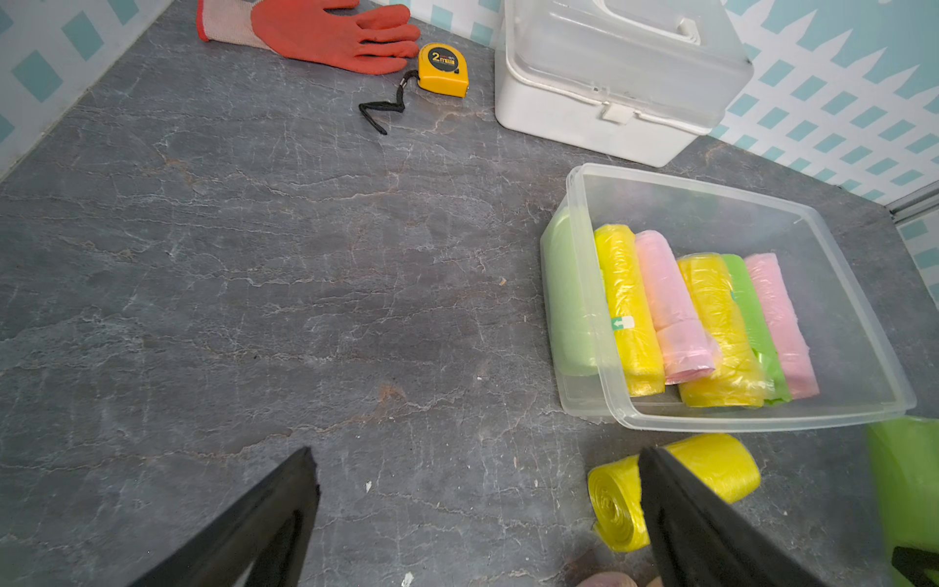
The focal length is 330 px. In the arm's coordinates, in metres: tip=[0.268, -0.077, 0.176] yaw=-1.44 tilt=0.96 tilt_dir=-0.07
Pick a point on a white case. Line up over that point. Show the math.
White case: at (585, 116)
Going straight down, the gripper lands at: (413, 464)
Error right in the picture ≈ 0.165 m
Error up in the picture ≈ 0.333 m
Picture right, in the arm's axes = (cos(yaw), sin(yaw)) = (cos(-1.44), sin(-1.44)) = (0.130, -0.991)
Picture up, in the arm's axes = (-sin(yaw), cos(yaw)) = (0.991, 0.130)
Move = error right · picture right + error up · picture up = 0.165 · (0.130, -0.991) + 0.333 · (0.991, 0.130) = (0.351, -0.120) m
Goal = tip + move = (0.268, -0.077) + (0.351, -0.120) = (0.619, -0.197) m
Length of the move = √(0.351² + (-0.120)²) = 0.371 m
Lined up to begin with (within 0.02 m)? 0.371 ≥ 0.02, so no
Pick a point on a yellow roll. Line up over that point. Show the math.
Yellow roll: at (722, 465)
Going straight down, the gripper lands at: (413, 464)
Error right in the picture ≈ 0.234 m
Error up in the picture ≈ -0.002 m
Picture right, in the arm's axes = (cos(yaw), sin(yaw)) = (cos(-1.44), sin(-1.44)) = (0.130, -0.991)
Picture up, in the arm's axes = (-sin(yaw), cos(yaw)) = (0.991, 0.130)
Move = error right · picture right + error up · picture up = 0.234 · (0.130, -0.991) + (-0.002) · (0.991, 0.130) = (0.028, -0.232) m
Goal = tip + move = (0.268, -0.077) + (0.028, -0.232) = (0.296, -0.309) m
Length of the move = √(0.028² + (-0.232)²) = 0.234 m
Lined up to begin with (within 0.02 m)? 0.234 ≥ 0.02, so no
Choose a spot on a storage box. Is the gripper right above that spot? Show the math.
Storage box: at (712, 203)
Going straight down, the gripper lands at: (413, 464)
Error right in the picture ≈ 0.266 m
Error up in the picture ≈ 0.212 m
Picture right, in the arm's axes = (cos(yaw), sin(yaw)) = (cos(-1.44), sin(-1.44)) = (0.130, -0.991)
Picture up, in the arm's axes = (-sin(yaw), cos(yaw)) = (0.991, 0.130)
Move = error right · picture right + error up · picture up = 0.266 · (0.130, -0.991) + 0.212 · (0.991, 0.130) = (0.245, -0.236) m
Goal = tip + move = (0.268, -0.077) + (0.245, -0.236) = (0.513, -0.313) m
Length of the move = √(0.245² + (-0.236)²) = 0.340 m
Lined up (within 0.02 m)? 0.340 ≥ 0.02, so no
